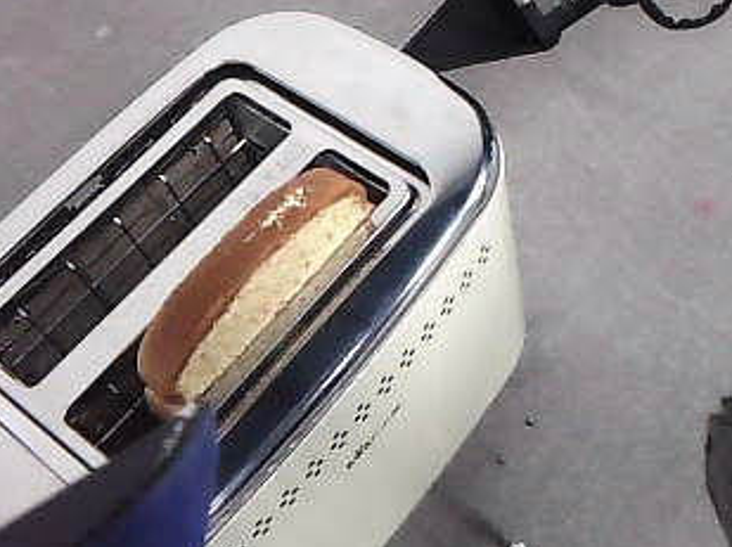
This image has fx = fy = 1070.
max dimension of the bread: 9.4 cm
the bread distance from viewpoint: 34.7 cm
